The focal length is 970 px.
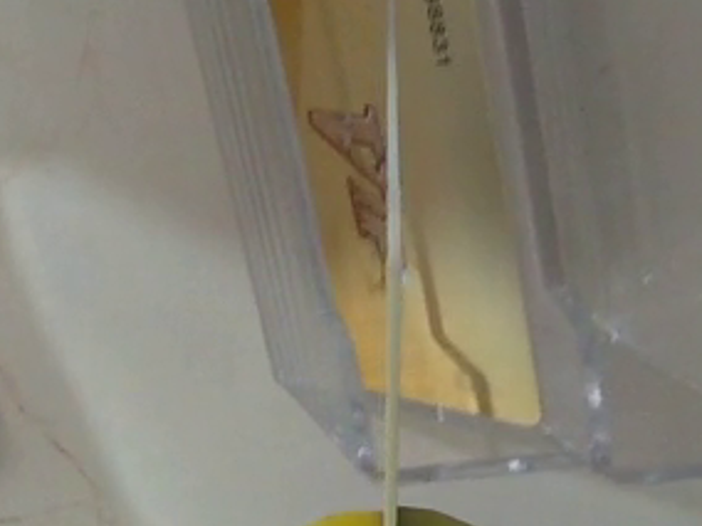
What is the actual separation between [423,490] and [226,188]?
0.073 m

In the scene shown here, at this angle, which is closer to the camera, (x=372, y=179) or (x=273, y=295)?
(x=372, y=179)

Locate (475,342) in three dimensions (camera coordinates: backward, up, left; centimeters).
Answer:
(-14.5, -1.2, -1.9)

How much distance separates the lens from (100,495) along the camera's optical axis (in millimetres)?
200

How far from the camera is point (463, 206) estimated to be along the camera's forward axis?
0.451ft

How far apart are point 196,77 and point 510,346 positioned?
77 millimetres

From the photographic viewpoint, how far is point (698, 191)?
0.593 feet

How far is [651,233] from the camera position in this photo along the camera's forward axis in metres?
0.183

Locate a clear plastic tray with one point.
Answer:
[678, 117]

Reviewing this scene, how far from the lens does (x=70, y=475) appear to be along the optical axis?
199 millimetres

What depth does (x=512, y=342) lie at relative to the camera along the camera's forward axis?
0.458 ft

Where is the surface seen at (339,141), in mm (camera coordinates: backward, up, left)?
(-152, 19, 2)

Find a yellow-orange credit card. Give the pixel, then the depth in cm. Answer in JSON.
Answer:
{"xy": [334, 20], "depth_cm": 14.5}

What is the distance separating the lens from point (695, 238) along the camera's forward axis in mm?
184

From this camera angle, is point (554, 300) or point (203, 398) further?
point (203, 398)

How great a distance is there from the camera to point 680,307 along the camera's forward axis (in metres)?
0.188

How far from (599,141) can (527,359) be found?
0.188ft

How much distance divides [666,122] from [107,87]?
0.103m

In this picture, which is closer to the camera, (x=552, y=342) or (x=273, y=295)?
(x=552, y=342)
